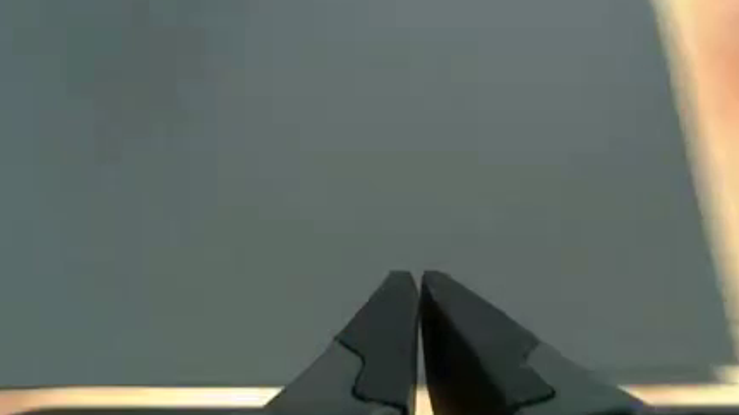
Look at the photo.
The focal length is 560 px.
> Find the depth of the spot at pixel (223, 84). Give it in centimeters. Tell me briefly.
Maybe 22.6 centimetres.
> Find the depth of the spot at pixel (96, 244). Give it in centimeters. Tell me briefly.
Maybe 20.1 centimetres.
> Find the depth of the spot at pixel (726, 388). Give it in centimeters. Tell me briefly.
Maybe 18.6 centimetres.
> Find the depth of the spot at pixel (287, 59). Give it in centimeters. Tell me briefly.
Maybe 23.1 centimetres.
